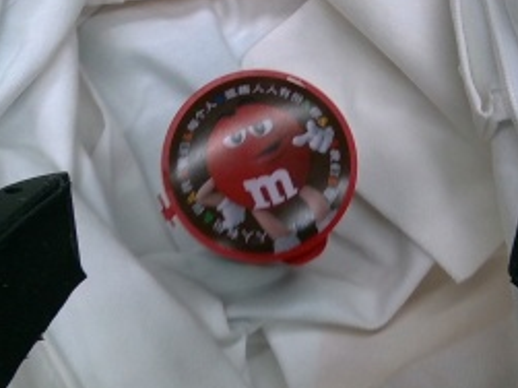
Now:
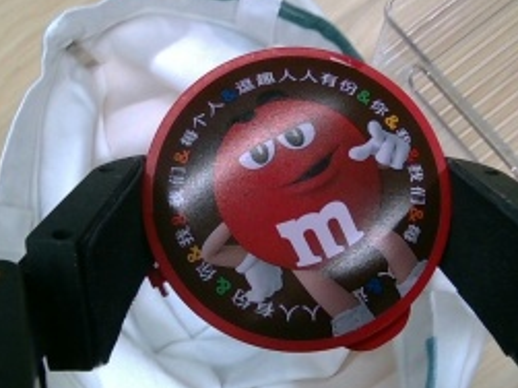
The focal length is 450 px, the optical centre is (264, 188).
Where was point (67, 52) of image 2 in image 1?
out of view
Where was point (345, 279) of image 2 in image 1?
moved
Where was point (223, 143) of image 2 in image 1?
moved
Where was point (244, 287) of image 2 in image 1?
moved
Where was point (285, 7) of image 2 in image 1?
out of view
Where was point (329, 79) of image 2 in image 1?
moved
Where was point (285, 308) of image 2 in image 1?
moved
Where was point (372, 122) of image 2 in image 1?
moved
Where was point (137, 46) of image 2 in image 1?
out of view
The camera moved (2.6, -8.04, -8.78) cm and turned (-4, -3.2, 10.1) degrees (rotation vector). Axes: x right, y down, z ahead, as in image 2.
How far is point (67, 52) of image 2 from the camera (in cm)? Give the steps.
Match in image 1: out of view, so can't triangulate
Estimated depth: about 26.7 cm
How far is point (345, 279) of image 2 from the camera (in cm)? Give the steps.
Match in image 1: it moved, so can't triangulate
Estimated depth: about 8.9 cm
